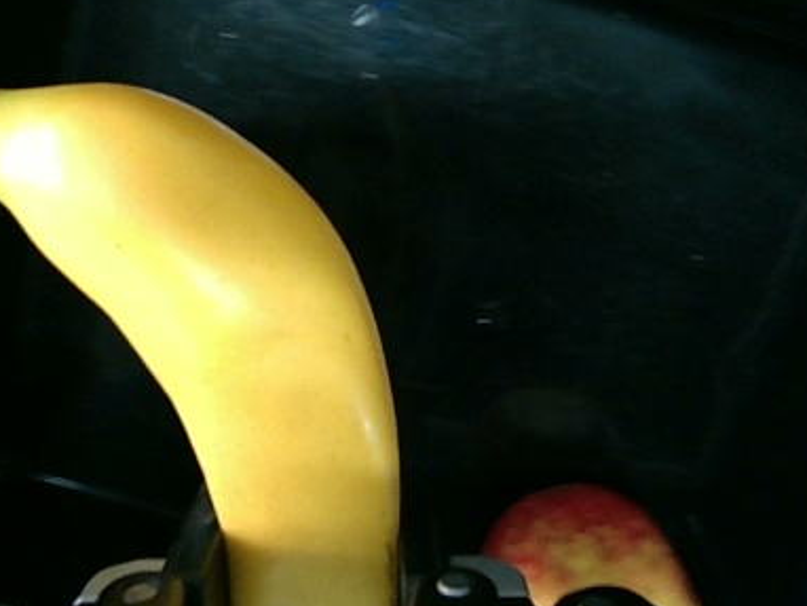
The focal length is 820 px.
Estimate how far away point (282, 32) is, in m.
0.246
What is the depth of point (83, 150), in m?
0.133
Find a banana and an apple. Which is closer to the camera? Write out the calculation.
Banana: pixel (212, 260), depth ~ 13.2 cm
Apple: pixel (569, 535), depth ~ 26.5 cm
Comparison: 13.2 < 26.5
Closer to the camera: banana
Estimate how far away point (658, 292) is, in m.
0.268
